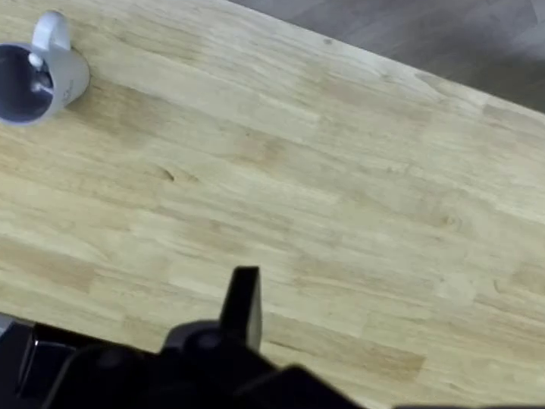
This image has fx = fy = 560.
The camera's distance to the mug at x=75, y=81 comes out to 66.2 cm.
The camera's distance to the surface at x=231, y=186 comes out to 75.2 cm.
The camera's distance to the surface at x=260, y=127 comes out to 72.4 cm.
